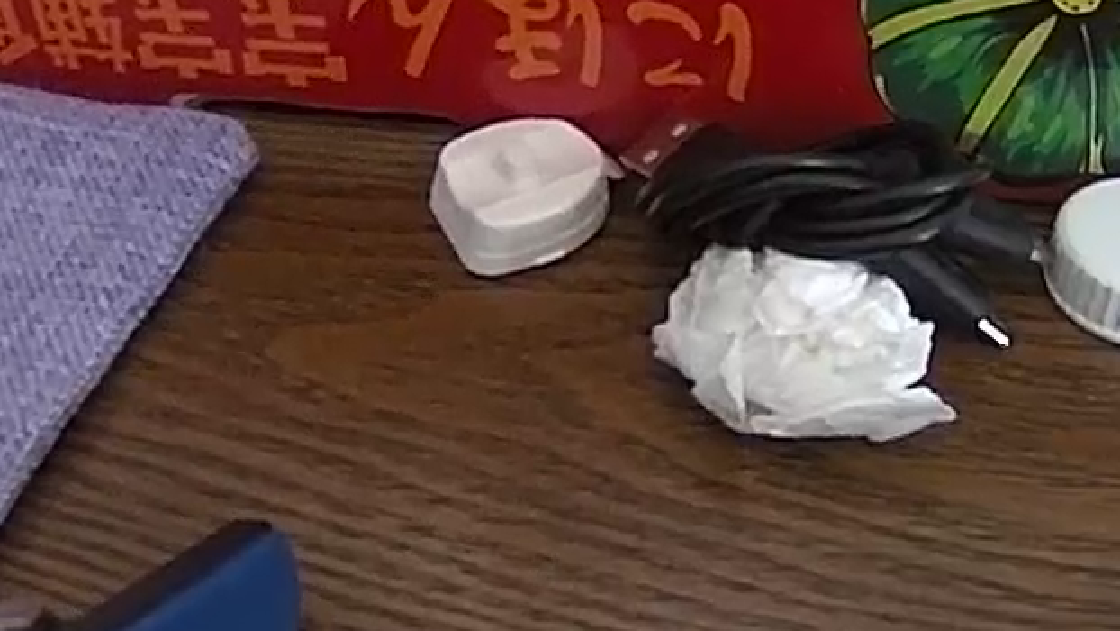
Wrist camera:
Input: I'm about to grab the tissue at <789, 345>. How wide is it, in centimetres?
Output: Approximately 2.3 centimetres.
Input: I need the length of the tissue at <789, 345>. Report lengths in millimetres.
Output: Somewhere around 36 millimetres.
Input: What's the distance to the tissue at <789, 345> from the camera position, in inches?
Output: Depth: 6.5 inches.
